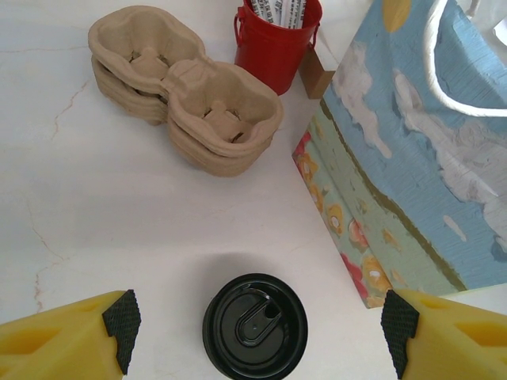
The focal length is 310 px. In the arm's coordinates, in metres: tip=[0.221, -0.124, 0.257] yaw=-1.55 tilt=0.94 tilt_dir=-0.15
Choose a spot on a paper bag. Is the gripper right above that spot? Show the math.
Paper bag: pixel (412, 158)
Going straight down, the gripper lands at: (208, 333)
Error right in the picture ≈ 0.129 m
Error up in the picture ≈ 0.110 m
Picture right, in the arm's axes = (cos(yaw), sin(yaw)) = (cos(-1.55), sin(-1.55)) = (0.021, -1.000)
Picture up, in the arm's axes = (-sin(yaw), cos(yaw)) = (1.000, 0.021)
Move = error right * picture right + error up * picture up = 0.129 * (0.021, -1.000) + 0.110 * (1.000, 0.021) = (0.113, -0.127) m
New position = tip + move = (0.221, -0.124) + (0.113, -0.127) = (0.334, -0.251) m
Distance to move = sqrt(0.113^2 + (-0.127)^2) = 0.170 m
Lined up (within 0.02 m)? 0.170 >= 0.02, so no
